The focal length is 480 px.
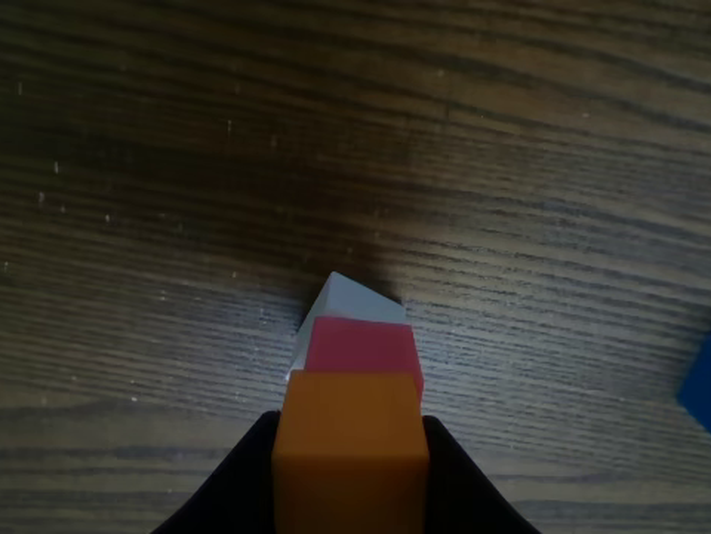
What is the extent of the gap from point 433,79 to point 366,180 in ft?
0.11

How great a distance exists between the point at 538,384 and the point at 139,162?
14.5 centimetres

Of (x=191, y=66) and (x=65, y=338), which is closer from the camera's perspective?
(x=191, y=66)

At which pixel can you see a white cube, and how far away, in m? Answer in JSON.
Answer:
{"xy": [357, 301], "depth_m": 0.140}

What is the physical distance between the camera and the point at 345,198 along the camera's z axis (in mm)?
142

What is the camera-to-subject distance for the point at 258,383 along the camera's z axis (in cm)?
16.3

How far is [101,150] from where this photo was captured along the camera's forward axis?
13.9 cm

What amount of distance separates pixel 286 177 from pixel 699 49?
0.380ft

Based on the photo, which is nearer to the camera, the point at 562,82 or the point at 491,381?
the point at 562,82

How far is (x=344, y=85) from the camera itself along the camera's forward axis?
132 millimetres

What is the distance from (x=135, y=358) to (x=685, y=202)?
0.586 ft

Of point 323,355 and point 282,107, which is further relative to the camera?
point 282,107

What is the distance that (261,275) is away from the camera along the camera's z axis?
150 mm

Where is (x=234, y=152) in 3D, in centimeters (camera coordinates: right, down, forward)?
(-3.5, -3.3, 13.8)

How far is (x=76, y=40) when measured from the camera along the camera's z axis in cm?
13.0

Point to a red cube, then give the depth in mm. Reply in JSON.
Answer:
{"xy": [359, 356], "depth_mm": 113}

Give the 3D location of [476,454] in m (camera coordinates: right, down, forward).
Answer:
(0.043, 0.067, 0.171)

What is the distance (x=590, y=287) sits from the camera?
149mm

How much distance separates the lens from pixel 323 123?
0.14m

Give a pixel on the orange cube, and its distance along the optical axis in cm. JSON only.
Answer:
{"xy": [350, 423], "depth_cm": 8.6}
